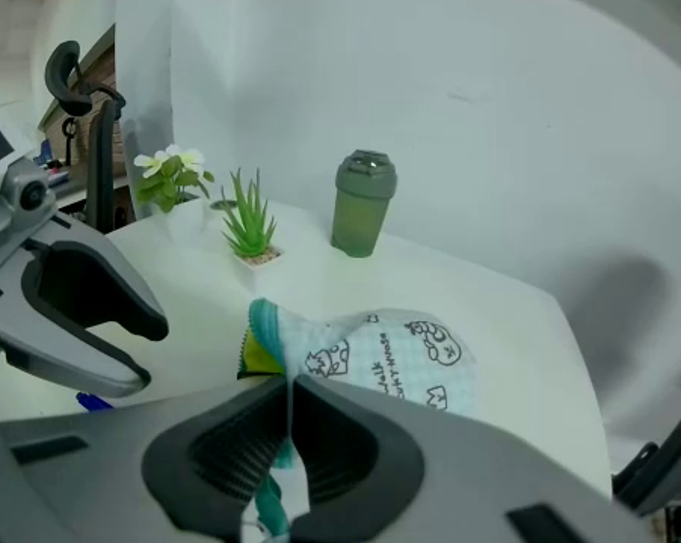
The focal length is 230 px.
Question: Along the optical axis, what's the offset from the point at (x=360, y=248) to the point at (x=483, y=207)?
1: 30.3cm
2: 4.8cm
3: 8.8cm
4: 16.3cm
Answer: 3

Question: What is the distance between the point at (x=231, y=397) and the point at (x=483, y=207), measured point to point?
1: 28.1cm
2: 101.1cm
3: 191.6cm
4: 53.3cm
Answer: 4

Question: How big is the depth gap between the point at (x=369, y=177) and the point at (x=187, y=303)?
1: 6.8cm
2: 4.2cm
Answer: 1

Question: Distance of the point at (x=231, y=397) from the lens?
1: 11.6cm
2: 7.6cm
Answer: 2

Question: Estimate how far from the lens the point at (x=363, y=264) is.
1: 18.5cm
2: 35.0cm
Answer: 2

Question: Estimate depth: the point at (x=204, y=133).
1: 47.4cm
2: 81.7cm
Answer: 1

